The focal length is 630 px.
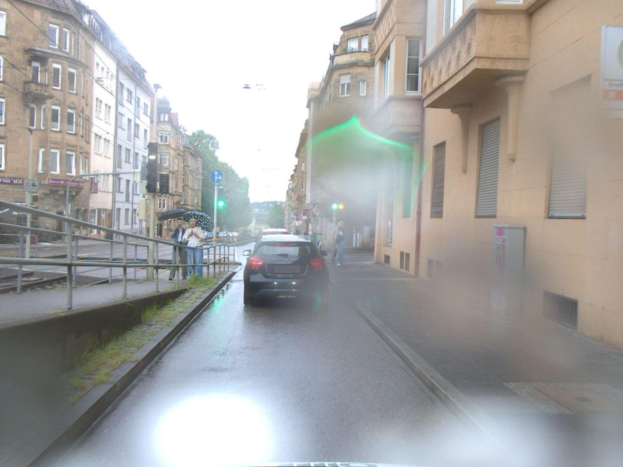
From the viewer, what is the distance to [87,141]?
197 feet

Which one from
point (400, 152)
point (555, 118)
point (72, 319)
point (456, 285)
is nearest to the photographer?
point (72, 319)

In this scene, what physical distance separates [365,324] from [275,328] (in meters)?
1.57

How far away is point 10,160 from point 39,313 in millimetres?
49871

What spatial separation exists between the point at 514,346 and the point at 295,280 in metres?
4.99

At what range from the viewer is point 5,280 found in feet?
57.6

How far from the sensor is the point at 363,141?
52.7 metres

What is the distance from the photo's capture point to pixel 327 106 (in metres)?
62.0

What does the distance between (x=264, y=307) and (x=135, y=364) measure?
597 cm

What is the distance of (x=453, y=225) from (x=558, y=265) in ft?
19.8

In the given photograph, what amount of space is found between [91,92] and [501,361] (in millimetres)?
60045

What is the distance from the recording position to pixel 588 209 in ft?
30.1

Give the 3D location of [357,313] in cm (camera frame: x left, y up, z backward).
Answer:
(-88, -145, -1198)

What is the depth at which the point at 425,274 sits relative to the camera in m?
18.8

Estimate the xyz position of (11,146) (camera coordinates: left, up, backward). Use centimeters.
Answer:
(2434, 669, -5035)

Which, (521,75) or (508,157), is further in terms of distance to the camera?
(508,157)

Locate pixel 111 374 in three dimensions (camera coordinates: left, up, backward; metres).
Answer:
(1.92, -1.30, -6.00)

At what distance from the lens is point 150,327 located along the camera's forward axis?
903 cm

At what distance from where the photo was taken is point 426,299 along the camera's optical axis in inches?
524

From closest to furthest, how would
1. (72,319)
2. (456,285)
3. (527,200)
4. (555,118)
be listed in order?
(72,319), (555,118), (527,200), (456,285)

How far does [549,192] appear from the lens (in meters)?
10.5

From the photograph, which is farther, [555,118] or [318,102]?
[318,102]
